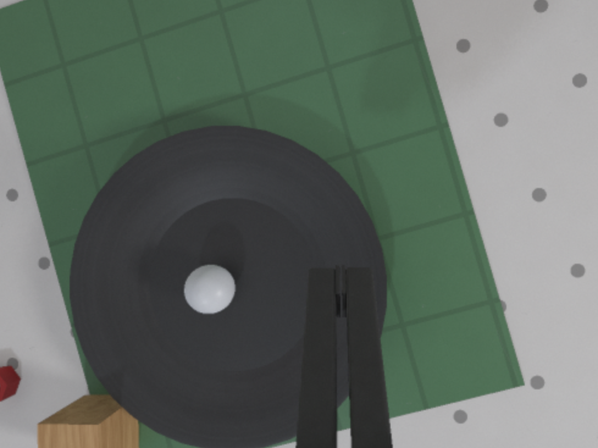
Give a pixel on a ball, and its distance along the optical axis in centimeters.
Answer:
(209, 288), 21.2 centimeters

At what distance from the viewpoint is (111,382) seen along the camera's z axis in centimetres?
23.6

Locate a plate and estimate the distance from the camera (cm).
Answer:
(238, 227), 23.6 cm

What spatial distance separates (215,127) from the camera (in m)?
0.223

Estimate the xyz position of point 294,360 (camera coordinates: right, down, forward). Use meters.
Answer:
(-0.001, 0.081, 0.227)

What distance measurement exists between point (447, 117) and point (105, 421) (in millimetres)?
260

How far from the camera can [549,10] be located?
0.208 m

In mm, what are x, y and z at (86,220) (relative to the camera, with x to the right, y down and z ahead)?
(-123, -2, 238)

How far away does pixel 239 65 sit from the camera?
0.240m

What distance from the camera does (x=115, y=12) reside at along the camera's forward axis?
25.5 cm

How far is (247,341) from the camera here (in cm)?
23.6

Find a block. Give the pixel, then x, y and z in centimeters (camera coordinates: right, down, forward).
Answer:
[86, 443], at (-11.3, 11.9, 21.9)

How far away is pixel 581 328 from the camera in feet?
0.673

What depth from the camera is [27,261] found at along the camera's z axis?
26.8 centimetres

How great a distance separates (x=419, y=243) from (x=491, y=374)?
3.44 inches
